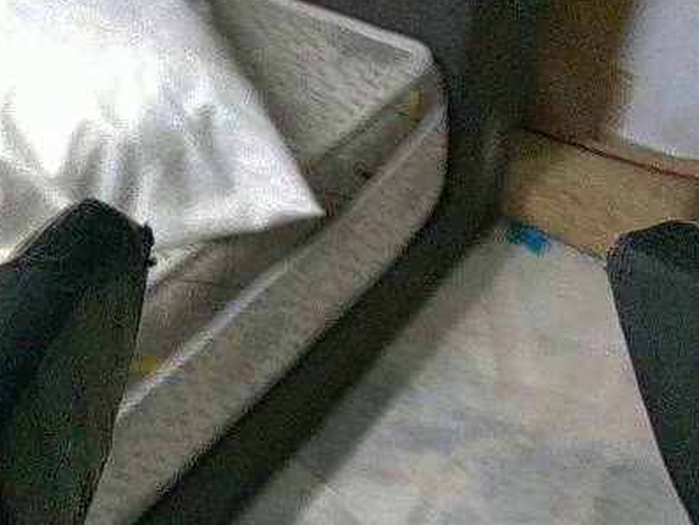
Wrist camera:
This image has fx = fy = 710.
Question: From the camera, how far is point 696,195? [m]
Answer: 1.00 metres

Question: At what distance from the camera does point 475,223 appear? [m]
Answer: 1.00 metres

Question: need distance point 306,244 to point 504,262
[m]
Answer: 0.47 metres

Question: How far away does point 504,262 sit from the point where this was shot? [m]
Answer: 1.05 metres

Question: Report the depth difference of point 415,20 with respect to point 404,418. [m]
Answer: -0.13 metres

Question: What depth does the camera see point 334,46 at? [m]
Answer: 0.78 metres

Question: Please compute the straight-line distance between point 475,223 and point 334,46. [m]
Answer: 0.35 metres

